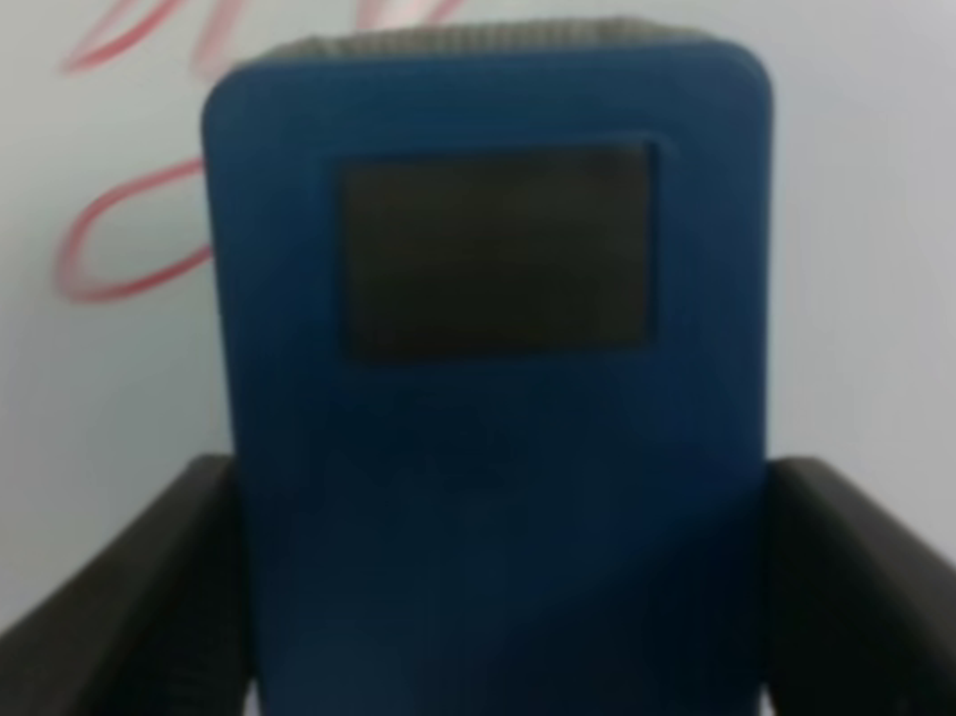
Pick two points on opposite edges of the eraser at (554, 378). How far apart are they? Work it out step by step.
True size ~ 5.0 cm
Opposite edges: (230, 378), (765, 378)
Size in the image = 765 - 230 = 535 px
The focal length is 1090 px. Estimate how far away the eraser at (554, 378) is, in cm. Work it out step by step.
Depth = focal length * true size / size in the image = 1090 * 5.0 / 535 = 10.2 cm
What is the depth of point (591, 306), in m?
0.100
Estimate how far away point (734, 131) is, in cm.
9.8
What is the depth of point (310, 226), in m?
0.099
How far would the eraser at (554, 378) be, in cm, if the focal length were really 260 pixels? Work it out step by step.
Depth = focal length * true size / size in the image = 260 * 5.0 / 535 = 2.4 cm
